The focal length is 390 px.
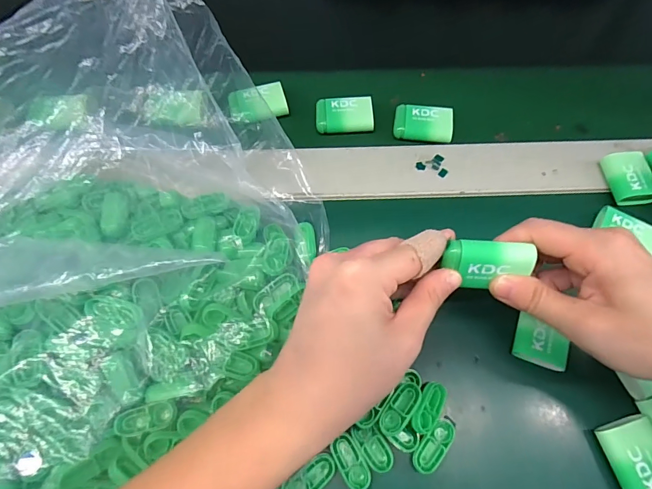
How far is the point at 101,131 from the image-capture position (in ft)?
0.88

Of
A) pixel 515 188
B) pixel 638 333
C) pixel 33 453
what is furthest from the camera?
pixel 515 188

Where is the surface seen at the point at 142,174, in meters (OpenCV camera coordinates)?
(-0.139, -0.053, 0.311)

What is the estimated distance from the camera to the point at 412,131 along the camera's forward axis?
331 mm

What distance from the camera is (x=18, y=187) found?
10.13 inches

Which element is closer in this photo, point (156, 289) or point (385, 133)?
point (156, 289)

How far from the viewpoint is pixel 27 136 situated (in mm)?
257

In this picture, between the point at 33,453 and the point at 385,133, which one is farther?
the point at 385,133

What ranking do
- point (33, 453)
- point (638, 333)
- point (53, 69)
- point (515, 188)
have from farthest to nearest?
point (515, 188) > point (53, 69) > point (33, 453) > point (638, 333)

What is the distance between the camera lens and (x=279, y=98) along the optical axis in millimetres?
356

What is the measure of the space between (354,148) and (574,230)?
19.3 cm

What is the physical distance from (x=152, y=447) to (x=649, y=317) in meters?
0.28

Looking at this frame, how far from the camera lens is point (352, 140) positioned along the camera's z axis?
1.137 ft

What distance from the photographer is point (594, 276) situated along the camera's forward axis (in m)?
0.19

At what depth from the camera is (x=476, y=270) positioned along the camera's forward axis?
0.22 metres

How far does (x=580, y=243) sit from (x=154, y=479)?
24.0cm

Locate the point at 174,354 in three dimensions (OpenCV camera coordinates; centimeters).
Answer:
(-8.4, 6.2, 22.7)

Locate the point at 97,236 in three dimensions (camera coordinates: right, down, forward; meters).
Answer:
(-0.155, -0.006, 0.282)

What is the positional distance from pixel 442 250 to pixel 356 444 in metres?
0.13

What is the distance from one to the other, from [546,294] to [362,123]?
212 millimetres

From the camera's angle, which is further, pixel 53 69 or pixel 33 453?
pixel 53 69

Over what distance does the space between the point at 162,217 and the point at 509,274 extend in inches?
9.28

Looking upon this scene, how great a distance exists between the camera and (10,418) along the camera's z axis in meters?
0.22
